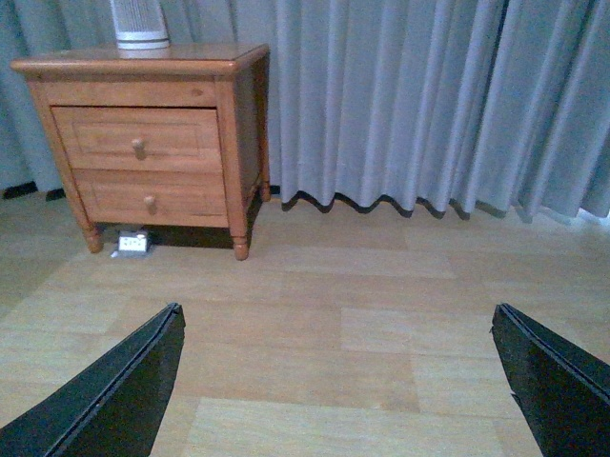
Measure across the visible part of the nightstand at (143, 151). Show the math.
Real size ≈ 53.1 cm
Edge pixels: (53, 152), (266, 151)
Apparent size = √((266 - 53)² + (152 - 151)²) = 213 px
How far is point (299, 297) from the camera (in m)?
0.918
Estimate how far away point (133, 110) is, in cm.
81.0
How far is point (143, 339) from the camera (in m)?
0.084
